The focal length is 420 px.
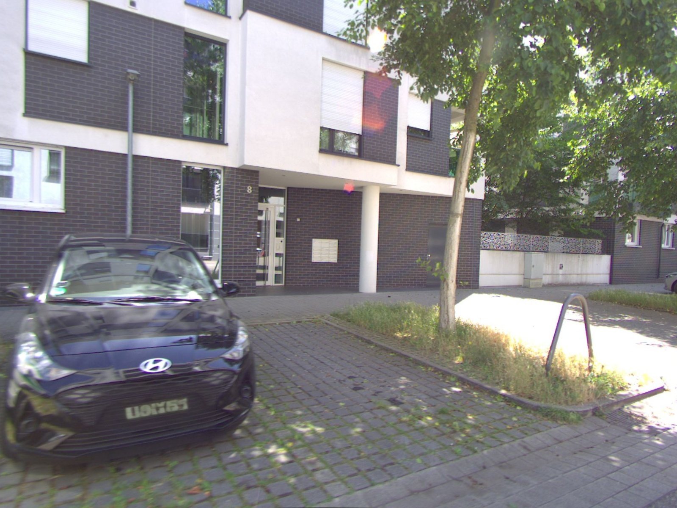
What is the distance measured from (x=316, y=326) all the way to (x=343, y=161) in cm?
525

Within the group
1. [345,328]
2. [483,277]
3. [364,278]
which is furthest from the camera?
[483,277]

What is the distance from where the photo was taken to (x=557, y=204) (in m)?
21.0

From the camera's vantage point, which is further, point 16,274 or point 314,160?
point 314,160

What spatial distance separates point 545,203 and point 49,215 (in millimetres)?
17737

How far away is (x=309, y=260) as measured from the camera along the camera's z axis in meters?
13.2

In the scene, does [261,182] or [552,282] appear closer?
[261,182]

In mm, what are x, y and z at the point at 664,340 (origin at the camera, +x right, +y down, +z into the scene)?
(5619, 1444, 7317)

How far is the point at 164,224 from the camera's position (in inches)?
363

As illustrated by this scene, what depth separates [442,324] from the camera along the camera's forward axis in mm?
6515

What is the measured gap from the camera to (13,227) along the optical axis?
7.80m

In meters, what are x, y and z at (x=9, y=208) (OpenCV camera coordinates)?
(-6.19, -0.82, 7.70)

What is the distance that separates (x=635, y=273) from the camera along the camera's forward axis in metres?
20.8

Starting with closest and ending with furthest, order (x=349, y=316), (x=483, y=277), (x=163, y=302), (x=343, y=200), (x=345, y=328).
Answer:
(x=163, y=302)
(x=345, y=328)
(x=349, y=316)
(x=343, y=200)
(x=483, y=277)

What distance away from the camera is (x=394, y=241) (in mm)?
13903

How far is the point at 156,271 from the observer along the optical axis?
451 centimetres

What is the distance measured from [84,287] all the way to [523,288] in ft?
44.9

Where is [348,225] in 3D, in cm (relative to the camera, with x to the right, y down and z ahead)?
(30, -87, 1349)

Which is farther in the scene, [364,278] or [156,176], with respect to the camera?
[364,278]

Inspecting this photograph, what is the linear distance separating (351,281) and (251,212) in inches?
180

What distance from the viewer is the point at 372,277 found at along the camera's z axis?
12.4 m

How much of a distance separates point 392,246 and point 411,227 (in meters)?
0.91

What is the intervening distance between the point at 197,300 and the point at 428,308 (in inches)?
226
